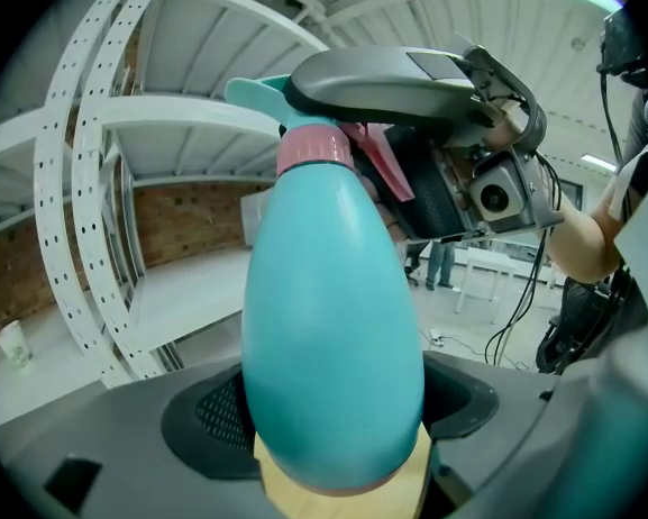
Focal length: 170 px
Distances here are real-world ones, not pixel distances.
1. Distance, point (230, 230) to point (200, 239)? Use a full sentence.
The distance from point (230, 230) to point (200, 239) is 18.9 centimeters.
2. I'm wondering how far point (224, 220) is from point (226, 205). Use a full sentence.
The 3D distance between point (226, 205) and point (224, 220) comes to 9.4 centimeters.
3. Depth check: which is nearer the camera, point (230, 230) or point (225, 304)? Use a full sentence.
In the comparison between point (230, 230) and point (225, 304), the closer to the camera is point (225, 304).
4. Depth estimate for point (199, 163), please. Use a full sentence.
The picture puts point (199, 163) at a depth of 57.9 centimeters.
5. I'd like to know which is nearer the camera: point (226, 205) or point (202, 257). Use a full sentence.
Comparing point (226, 205) with point (202, 257), the nearer to the camera is point (202, 257).
